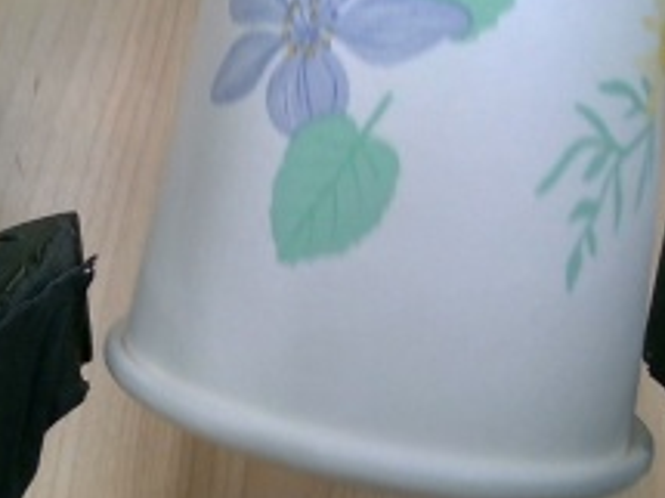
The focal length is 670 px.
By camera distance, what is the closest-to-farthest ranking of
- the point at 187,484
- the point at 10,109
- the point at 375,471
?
the point at 375,471
the point at 187,484
the point at 10,109

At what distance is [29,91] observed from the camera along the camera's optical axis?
0.184 metres

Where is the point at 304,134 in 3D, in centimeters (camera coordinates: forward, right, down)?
(5.6, -0.2, -1.0)

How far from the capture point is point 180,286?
0.061 m

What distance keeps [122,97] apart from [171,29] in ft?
0.091

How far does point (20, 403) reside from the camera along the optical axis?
0.065m

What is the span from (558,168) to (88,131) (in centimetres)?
15.7

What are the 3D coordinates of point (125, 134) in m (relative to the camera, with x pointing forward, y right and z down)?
(0.186, -0.058, -0.032)

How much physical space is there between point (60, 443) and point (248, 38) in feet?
0.429

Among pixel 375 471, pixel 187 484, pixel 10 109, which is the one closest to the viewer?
pixel 375 471

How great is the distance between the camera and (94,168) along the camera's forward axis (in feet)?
0.594

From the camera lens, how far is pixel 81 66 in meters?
0.190

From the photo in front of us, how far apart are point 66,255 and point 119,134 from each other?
117 mm

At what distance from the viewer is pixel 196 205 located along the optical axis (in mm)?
61

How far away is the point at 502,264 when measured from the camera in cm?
5.5

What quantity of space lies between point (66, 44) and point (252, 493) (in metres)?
0.135

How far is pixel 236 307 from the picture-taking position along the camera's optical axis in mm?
57

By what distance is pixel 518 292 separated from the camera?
55 mm

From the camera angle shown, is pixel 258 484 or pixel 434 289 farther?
pixel 258 484

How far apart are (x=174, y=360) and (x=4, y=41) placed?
6.53 inches

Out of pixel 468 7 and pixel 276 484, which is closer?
pixel 468 7

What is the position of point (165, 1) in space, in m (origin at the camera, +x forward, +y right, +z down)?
(0.203, -0.051, -0.076)
